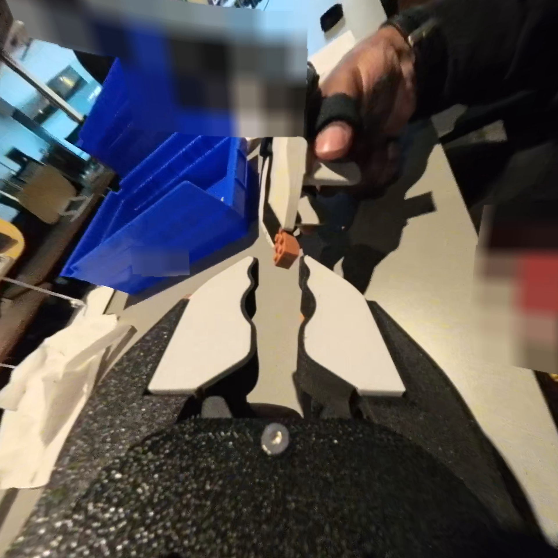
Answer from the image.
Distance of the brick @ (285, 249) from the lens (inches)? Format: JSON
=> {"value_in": 5.3}
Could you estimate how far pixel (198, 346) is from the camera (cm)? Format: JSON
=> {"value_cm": 7.4}
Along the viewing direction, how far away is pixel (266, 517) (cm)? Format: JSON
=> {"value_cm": 3.9}
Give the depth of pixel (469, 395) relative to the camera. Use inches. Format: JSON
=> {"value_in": 5.0}
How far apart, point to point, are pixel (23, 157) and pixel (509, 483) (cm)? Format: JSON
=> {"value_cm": 765.3}
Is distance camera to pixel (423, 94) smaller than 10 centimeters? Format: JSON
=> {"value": false}
